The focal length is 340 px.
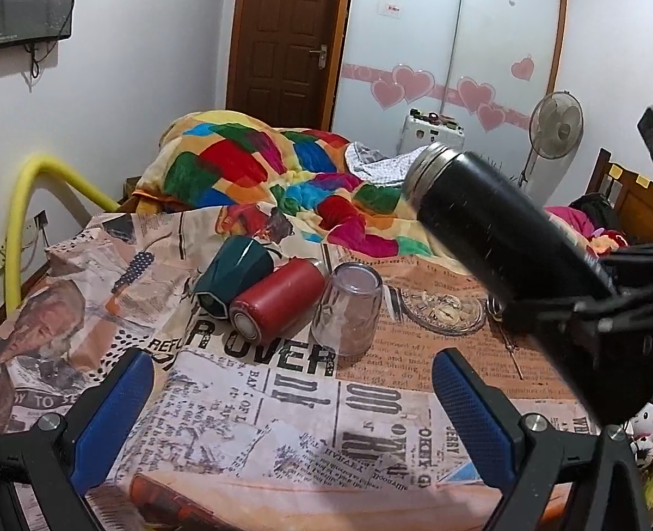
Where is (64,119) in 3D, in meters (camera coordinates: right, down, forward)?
(-1.053, -0.597, 0.953)

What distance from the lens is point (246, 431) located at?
0.276 m

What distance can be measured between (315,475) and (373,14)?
231.0 centimetres

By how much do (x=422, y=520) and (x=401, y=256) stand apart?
503mm

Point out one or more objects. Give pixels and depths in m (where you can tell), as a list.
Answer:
- clear glass cup [350,311]
- colourful quilt [271,172]: 0.852 m
- yellow padded rail [20,211]: 0.783 m
- red cup [279,300]: 0.352 m
- newspaper-print tablecloth [293,423]: 0.291 m
- green cup [233,281]: 0.361 m

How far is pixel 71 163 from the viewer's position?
107.8 cm

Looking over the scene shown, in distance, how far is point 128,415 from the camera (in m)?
0.082

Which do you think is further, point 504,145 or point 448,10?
point 504,145

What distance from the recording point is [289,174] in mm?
968

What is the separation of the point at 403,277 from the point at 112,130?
1554mm

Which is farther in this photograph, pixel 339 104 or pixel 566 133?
pixel 339 104

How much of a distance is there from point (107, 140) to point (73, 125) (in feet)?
0.928

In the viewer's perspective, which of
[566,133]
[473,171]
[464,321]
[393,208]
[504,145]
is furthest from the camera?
[504,145]

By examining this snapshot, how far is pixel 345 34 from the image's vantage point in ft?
5.840

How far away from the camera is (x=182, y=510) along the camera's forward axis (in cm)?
20.1

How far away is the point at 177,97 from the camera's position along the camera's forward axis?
192.1 centimetres

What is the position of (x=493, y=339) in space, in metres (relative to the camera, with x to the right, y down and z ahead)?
(0.234, 0.102, 0.416)

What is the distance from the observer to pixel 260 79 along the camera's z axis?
99.25 inches
